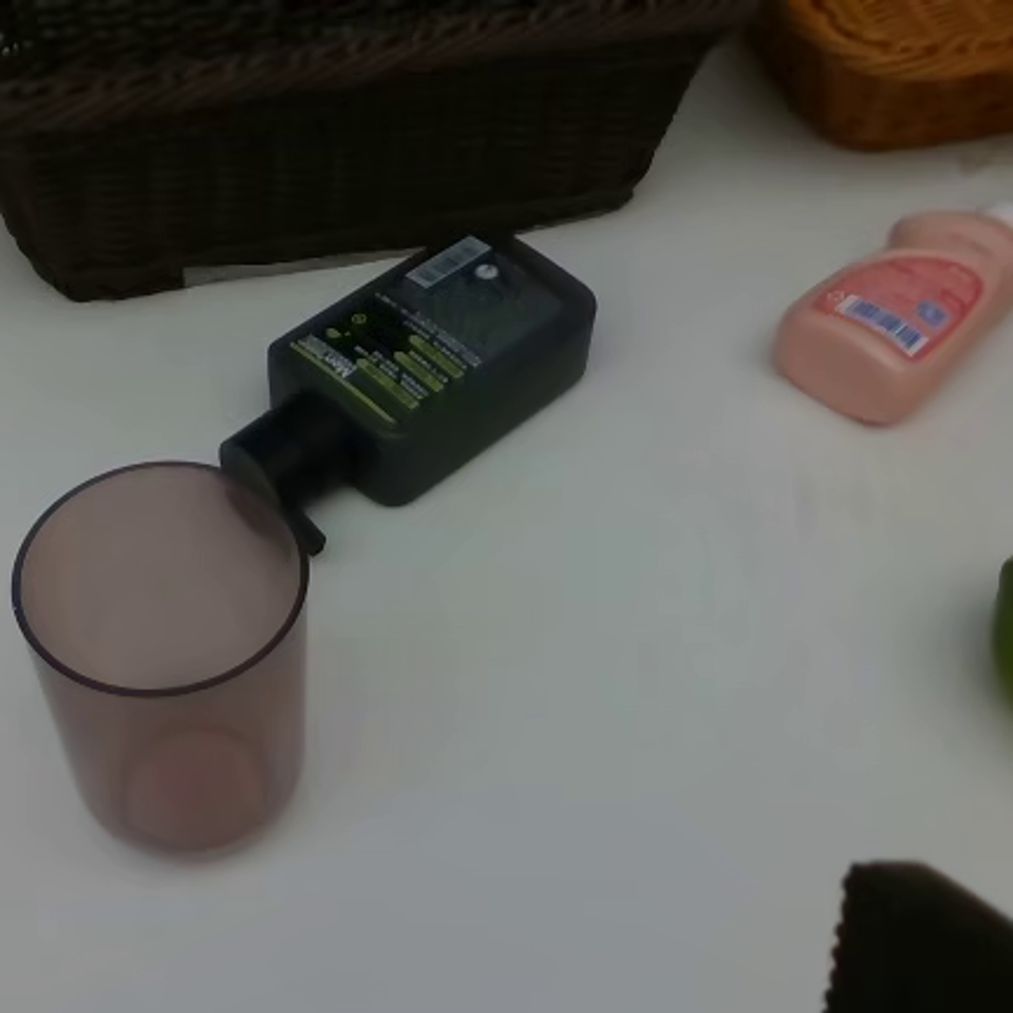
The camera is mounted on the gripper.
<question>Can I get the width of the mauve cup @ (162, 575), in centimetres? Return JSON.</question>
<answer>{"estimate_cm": 6.3}</answer>
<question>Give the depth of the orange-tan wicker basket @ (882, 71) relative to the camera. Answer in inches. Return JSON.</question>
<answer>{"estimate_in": 21.1}</answer>
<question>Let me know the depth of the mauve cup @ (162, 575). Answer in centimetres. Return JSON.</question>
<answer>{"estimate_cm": 37.6}</answer>
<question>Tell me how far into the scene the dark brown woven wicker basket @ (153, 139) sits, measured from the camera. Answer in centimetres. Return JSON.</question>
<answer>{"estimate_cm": 46.7}</answer>
